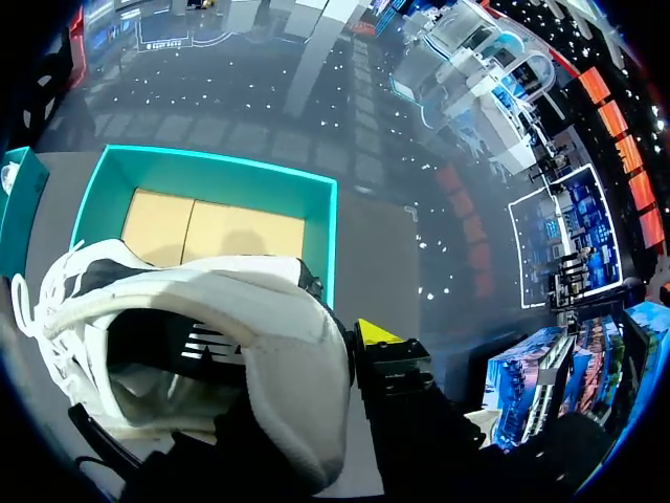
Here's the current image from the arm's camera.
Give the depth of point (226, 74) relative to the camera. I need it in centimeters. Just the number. 43
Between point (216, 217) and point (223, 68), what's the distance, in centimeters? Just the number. 48
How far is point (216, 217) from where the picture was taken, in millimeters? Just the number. 342
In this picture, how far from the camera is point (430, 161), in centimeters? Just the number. 66
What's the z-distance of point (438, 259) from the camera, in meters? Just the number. 0.54
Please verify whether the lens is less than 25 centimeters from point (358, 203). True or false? false
